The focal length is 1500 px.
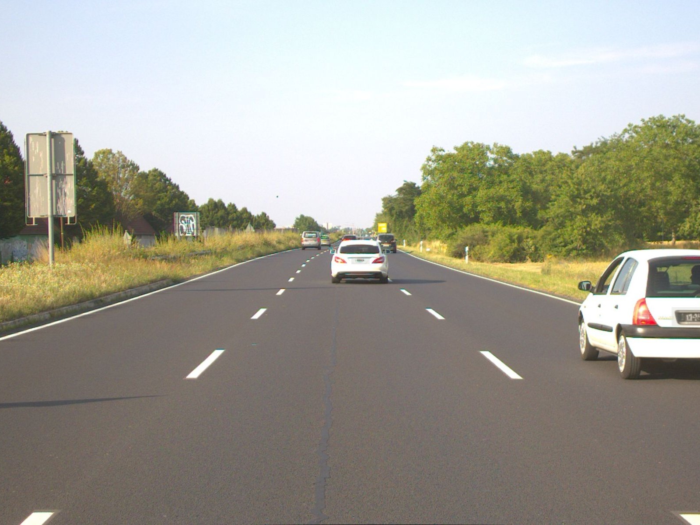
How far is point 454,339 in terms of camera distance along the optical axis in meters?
22.6

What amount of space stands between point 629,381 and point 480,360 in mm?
3035

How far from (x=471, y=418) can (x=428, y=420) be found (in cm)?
47

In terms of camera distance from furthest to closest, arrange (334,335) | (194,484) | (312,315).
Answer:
(312,315) → (334,335) → (194,484)

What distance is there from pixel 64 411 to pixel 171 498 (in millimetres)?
4510

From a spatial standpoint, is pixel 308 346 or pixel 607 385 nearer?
pixel 607 385

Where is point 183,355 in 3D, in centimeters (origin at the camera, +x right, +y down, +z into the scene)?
(-216, 119, 1942)

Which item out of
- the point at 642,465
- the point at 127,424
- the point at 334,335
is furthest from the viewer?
the point at 334,335

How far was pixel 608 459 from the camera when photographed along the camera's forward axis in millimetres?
10459

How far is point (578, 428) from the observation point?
12.1 m

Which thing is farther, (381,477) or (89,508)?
(381,477)

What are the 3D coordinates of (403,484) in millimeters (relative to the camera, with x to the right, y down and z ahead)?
(340, 1391, 9475)

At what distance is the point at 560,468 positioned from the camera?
10.1 m

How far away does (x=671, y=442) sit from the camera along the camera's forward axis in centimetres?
1134

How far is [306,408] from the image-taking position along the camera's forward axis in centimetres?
1359

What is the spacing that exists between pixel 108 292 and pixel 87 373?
55.1ft

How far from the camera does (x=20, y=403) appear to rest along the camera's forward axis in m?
14.0

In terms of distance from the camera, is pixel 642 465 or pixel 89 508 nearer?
pixel 89 508

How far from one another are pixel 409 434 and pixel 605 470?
2.25 m

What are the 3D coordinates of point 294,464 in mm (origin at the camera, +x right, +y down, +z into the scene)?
(-377, 1367, 10220)

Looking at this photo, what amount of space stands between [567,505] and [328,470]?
1.85m

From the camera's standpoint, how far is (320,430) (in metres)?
12.1

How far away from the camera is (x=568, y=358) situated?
749 inches
